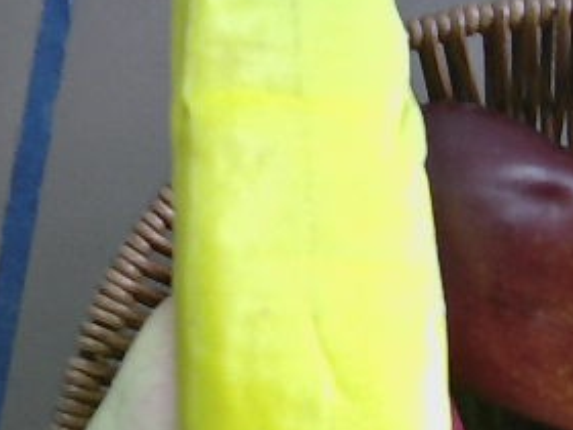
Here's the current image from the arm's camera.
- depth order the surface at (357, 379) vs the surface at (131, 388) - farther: The surface at (131, 388)
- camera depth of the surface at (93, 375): 8.6 in
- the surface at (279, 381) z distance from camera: 5.3 in
